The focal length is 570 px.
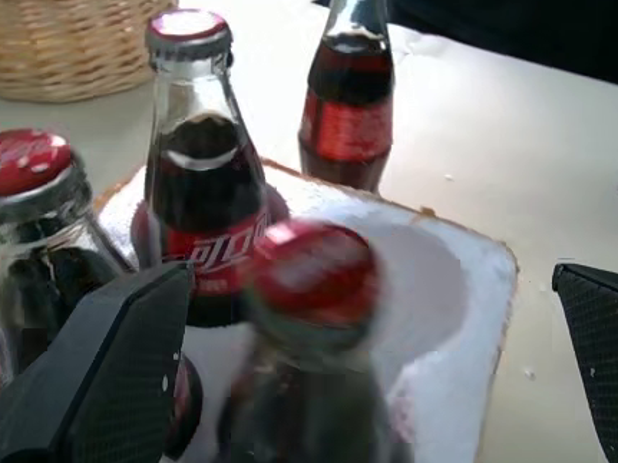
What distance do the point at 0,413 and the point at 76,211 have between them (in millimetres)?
81

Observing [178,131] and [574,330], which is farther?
[178,131]

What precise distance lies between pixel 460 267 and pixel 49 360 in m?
0.182

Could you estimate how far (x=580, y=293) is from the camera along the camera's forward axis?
0.307ft

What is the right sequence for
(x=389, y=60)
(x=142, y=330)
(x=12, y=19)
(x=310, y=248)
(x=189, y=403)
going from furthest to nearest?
1. (x=12, y=19)
2. (x=389, y=60)
3. (x=189, y=403)
4. (x=310, y=248)
5. (x=142, y=330)

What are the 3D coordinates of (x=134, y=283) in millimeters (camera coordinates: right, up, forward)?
(-28, -8, 90)

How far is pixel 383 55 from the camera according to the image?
288mm

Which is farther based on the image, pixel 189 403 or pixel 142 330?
pixel 189 403

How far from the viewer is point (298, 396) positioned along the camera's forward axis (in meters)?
0.122

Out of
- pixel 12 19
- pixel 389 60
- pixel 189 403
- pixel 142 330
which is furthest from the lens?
pixel 12 19

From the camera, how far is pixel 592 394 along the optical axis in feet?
0.291

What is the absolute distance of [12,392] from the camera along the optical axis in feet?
0.209

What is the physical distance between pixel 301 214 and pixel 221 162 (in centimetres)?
5.1

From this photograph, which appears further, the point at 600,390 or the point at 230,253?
the point at 230,253

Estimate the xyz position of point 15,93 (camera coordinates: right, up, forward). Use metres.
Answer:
(-0.228, 0.107, 0.439)

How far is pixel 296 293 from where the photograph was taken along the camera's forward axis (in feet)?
0.337

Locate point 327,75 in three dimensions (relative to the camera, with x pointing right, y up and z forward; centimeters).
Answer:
(1.0, 8.0, 28.9)

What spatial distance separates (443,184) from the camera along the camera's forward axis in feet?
1.367

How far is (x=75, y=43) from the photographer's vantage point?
422 millimetres

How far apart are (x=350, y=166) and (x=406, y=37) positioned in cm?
36.6

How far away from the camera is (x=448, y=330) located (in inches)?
8.05

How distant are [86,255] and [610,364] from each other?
118 mm

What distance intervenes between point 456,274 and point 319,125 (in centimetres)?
12.1
